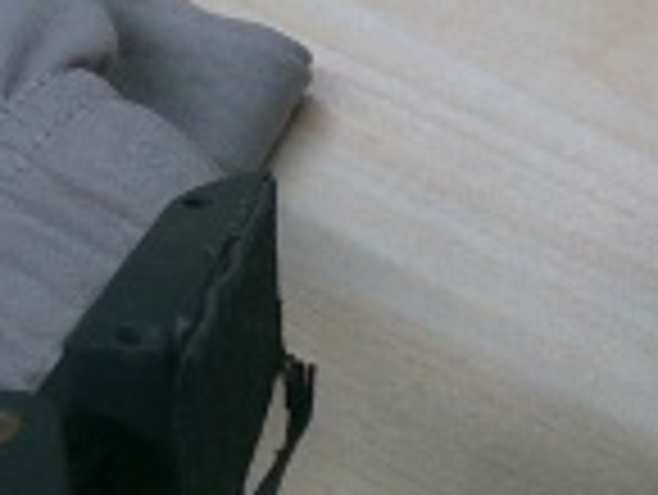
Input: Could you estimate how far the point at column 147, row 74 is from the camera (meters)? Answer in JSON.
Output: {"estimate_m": 0.147}
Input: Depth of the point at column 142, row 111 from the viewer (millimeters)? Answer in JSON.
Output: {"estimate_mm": 123}
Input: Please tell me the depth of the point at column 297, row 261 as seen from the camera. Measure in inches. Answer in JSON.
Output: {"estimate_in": 5.8}
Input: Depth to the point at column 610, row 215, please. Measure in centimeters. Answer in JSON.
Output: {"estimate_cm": 14.1}
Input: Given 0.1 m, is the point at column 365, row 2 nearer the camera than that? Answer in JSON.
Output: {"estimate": false}
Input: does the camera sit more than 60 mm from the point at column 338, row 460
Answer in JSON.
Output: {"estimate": true}
